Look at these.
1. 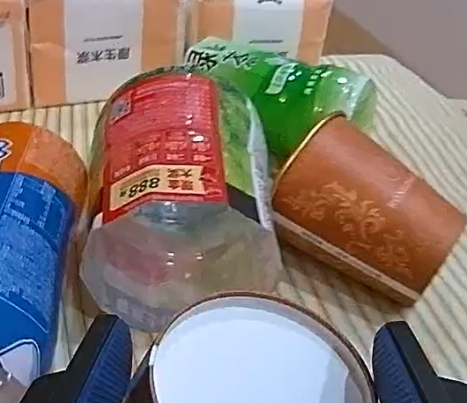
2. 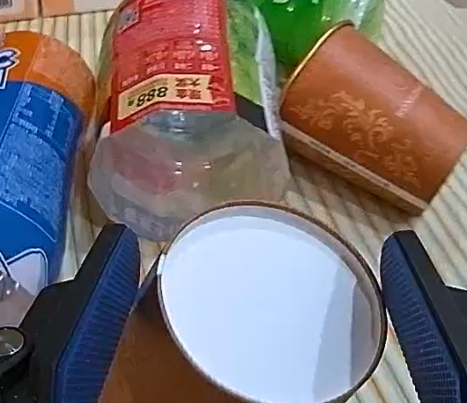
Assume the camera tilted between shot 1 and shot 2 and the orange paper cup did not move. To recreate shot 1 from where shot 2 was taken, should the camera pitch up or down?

up

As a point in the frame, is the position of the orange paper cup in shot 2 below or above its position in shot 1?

above

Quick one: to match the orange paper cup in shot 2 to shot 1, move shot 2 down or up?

down

